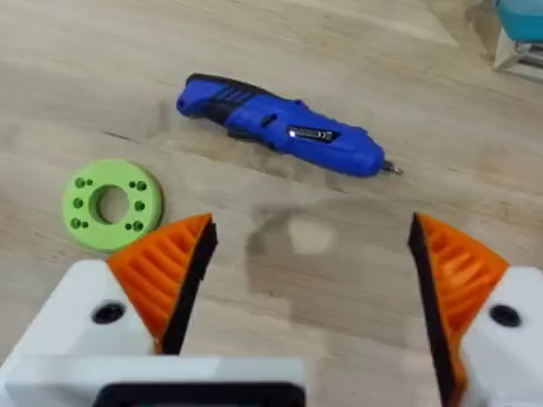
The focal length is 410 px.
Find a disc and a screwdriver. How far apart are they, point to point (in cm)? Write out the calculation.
Disc: at (112, 204), depth ≈ 41.2 cm
Screwdriver: at (285, 124), depth ≈ 38.0 cm
Difference across the image ≈ 18.8 cm
Depth difference = 41.2 − 38.0 = 3.2 cm
Distance = √(difference across the image² + depth difference²) = √(18.8² + 3.2²) = 19.1 cm
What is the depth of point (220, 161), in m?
0.422
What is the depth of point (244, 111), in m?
0.385
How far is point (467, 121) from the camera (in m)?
0.435
